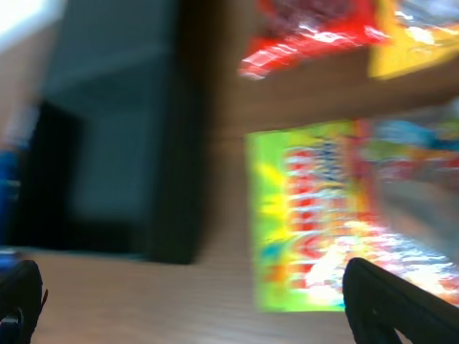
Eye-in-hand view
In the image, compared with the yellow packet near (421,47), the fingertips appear lower.
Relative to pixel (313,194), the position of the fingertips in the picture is lower.
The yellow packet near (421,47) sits 9.5in from the gripper's fingertips.
